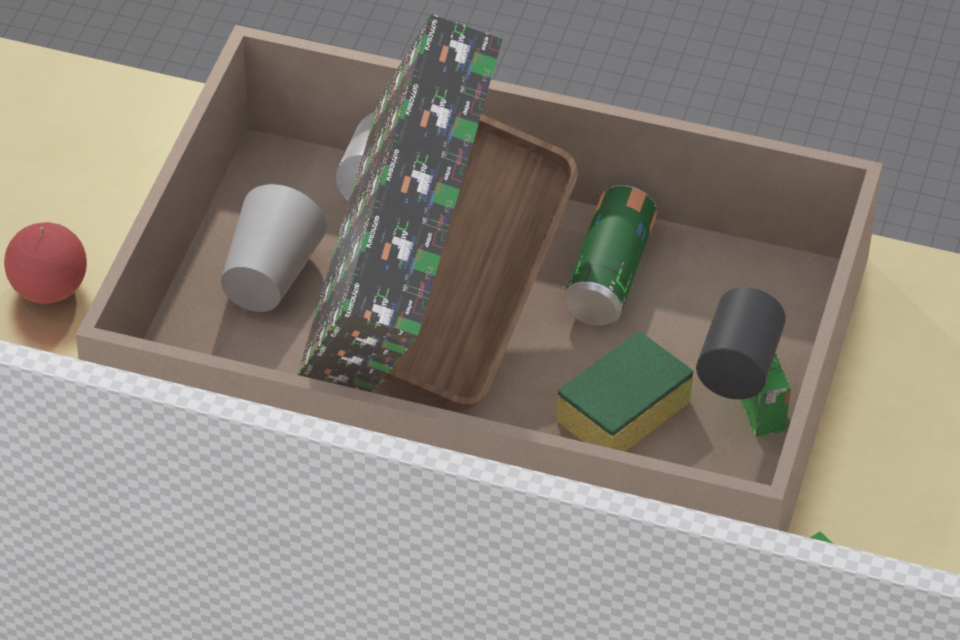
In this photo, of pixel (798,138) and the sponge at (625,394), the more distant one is pixel (798,138).
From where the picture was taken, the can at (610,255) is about 284 cm away.
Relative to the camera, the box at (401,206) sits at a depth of 256 cm.
